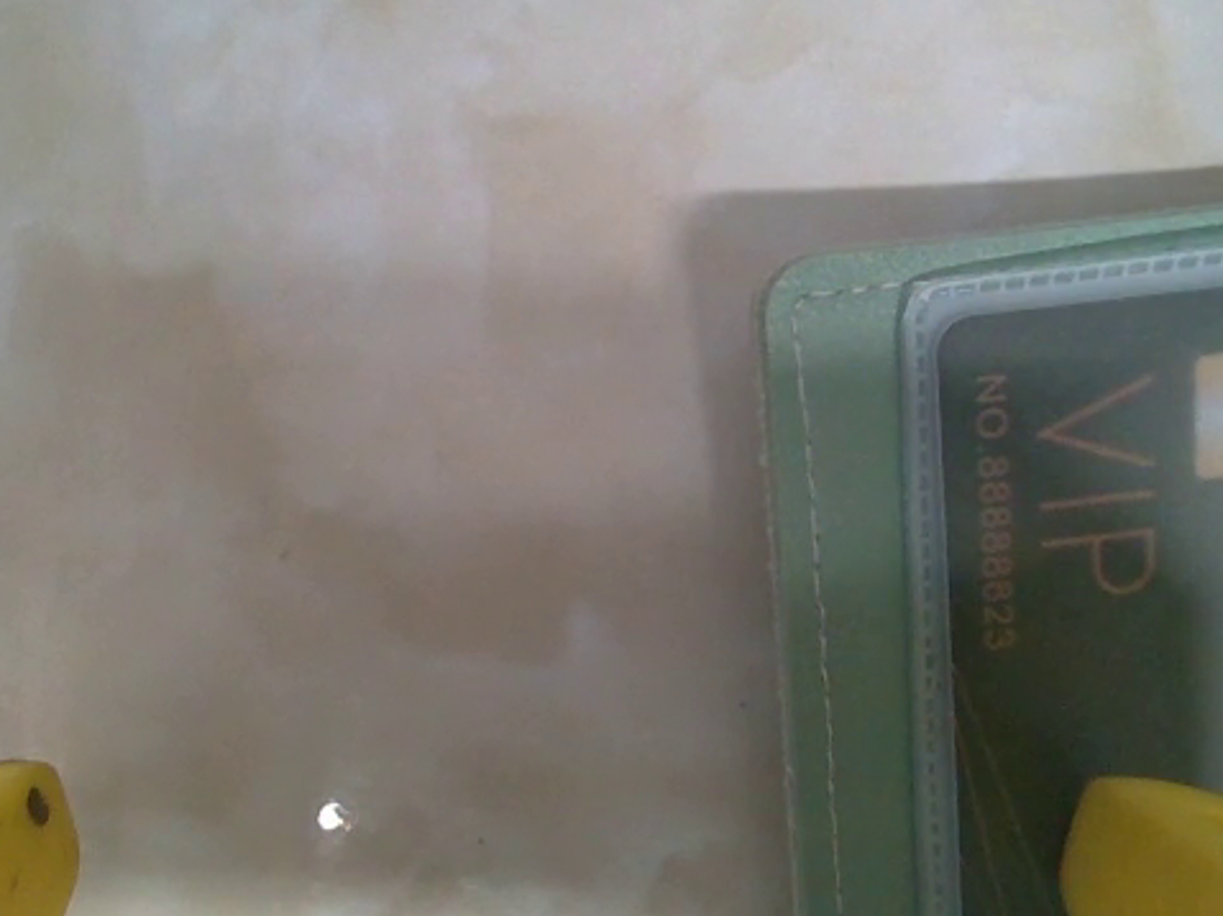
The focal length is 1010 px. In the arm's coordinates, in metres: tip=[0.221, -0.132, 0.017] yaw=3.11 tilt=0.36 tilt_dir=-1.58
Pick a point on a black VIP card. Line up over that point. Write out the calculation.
Black VIP card: pixel (1170, 464)
Where the gripper would land: (572, 782)
Gap right in the picture ≈ 0.052 m
Gap up in the picture ≈ 0.035 m
Picture right, in the arm's axes = (cos(yaw), sin(yaw)) = (cos(3.11), sin(3.11)) = (-1.000, 0.032)
Picture up, in the arm's axes = (-sin(yaw), cos(yaw)) = (-0.032, -1.000)
Move = gap right * picture right + gap up * picture up = 0.052 * (-1.000, 0.032) + 0.035 * (-0.032, -1.000) = (-0.053, -0.033) m
New position = tip + move = (0.221, -0.132) + (-0.053, -0.033) = (0.168, -0.165) m
Length of the move = sqrt((-0.053)^2 + (-0.033)^2) = 0.062 m
Lined up before the move (within 0.02 m)? 0.062 >= 0.02, so no
